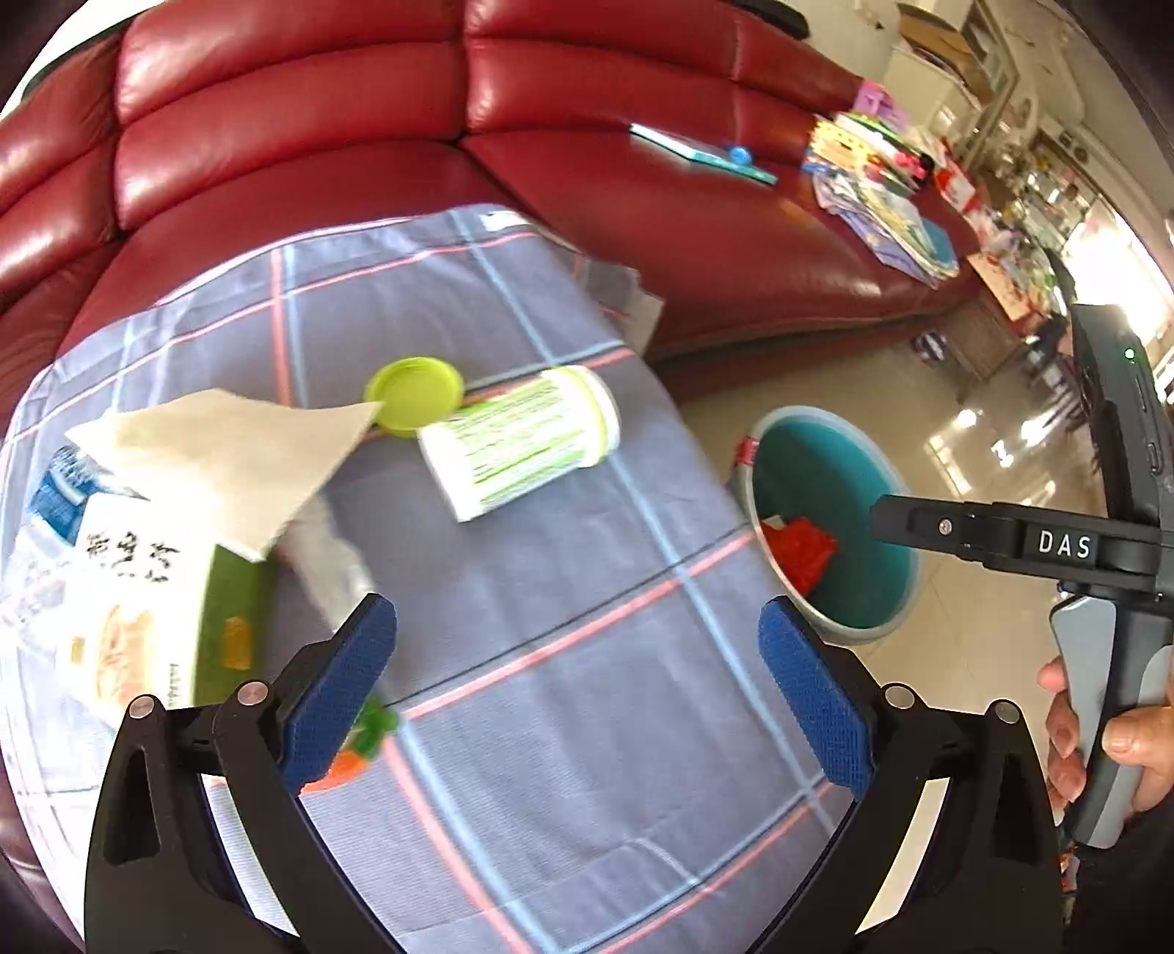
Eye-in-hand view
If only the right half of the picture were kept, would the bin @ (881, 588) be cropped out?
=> no
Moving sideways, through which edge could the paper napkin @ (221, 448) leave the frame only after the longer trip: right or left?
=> right
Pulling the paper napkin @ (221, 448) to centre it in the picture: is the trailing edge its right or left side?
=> left
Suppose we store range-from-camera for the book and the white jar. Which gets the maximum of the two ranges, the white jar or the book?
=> the book
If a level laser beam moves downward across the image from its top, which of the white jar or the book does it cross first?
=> the book
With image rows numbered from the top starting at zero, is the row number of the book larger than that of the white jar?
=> no
